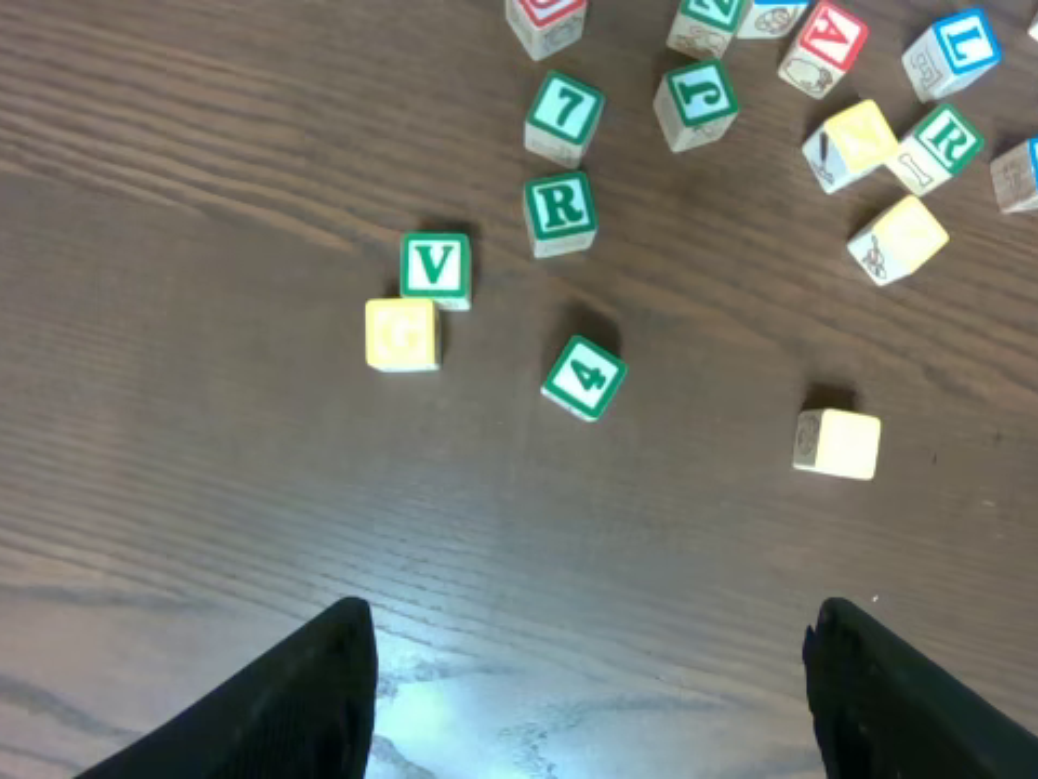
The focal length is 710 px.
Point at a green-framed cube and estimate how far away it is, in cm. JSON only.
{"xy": [584, 379], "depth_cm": 32.6}
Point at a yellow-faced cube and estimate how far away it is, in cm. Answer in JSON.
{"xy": [401, 321], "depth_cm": 31.9}
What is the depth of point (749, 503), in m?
0.360
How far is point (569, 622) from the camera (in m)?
0.347
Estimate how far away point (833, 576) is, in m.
0.362
